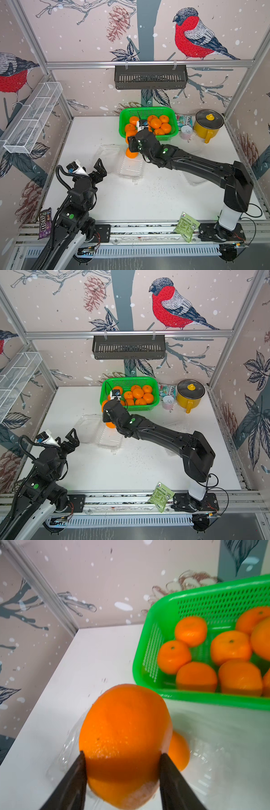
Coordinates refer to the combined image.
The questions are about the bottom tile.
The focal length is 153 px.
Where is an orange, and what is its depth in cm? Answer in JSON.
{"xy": [123, 719], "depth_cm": 8.8}
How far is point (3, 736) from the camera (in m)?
0.494
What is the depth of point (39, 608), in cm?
56.9
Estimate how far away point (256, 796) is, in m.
0.225
